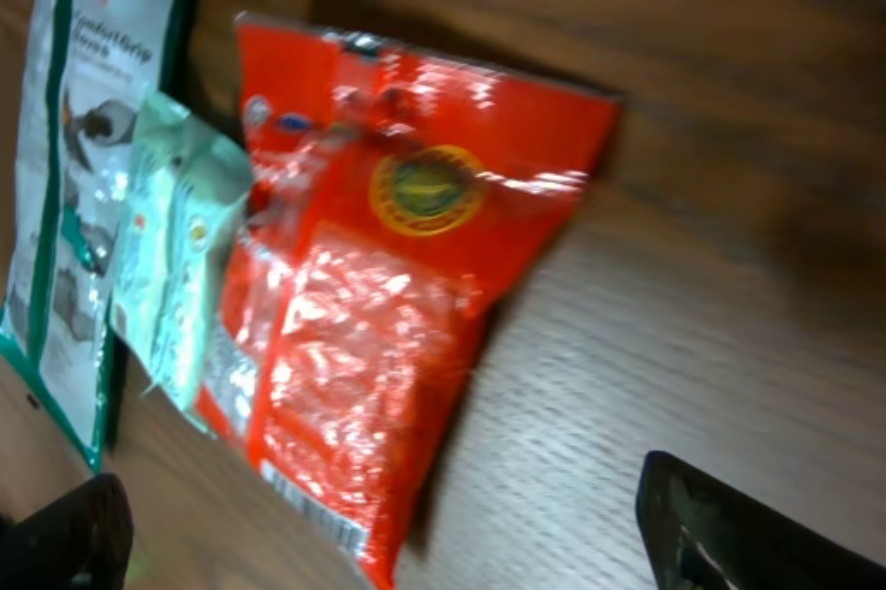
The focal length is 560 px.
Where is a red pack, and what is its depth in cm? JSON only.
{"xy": [422, 152], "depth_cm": 14.7}
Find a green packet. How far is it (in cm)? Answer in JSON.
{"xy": [190, 165], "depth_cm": 20.5}
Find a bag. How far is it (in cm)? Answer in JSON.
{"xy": [105, 50], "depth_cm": 23.9}
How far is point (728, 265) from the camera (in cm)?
12.6
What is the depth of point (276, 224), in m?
0.164
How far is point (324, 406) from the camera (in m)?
0.162
